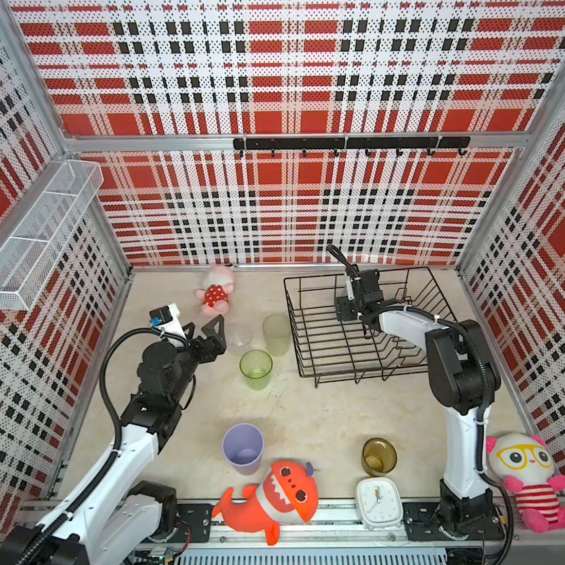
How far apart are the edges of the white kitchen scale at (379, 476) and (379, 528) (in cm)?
9.6
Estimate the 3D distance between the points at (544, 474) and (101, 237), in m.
1.309
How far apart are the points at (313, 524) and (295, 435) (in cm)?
18.8
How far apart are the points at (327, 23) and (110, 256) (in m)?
0.900
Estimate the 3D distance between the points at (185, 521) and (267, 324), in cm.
48.2
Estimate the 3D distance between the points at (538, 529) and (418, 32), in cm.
102.9
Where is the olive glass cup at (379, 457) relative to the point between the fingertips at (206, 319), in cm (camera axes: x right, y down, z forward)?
39.5, 32.6, 4.2
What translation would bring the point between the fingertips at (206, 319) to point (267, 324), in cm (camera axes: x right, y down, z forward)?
13.0, 2.0, 16.3
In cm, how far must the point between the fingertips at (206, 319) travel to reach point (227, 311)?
29.2
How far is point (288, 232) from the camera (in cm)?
119.8
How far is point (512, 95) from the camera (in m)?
0.849
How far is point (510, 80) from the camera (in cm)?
82.0
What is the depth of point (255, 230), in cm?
118.4
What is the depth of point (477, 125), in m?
0.902
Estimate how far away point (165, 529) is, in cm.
67.1
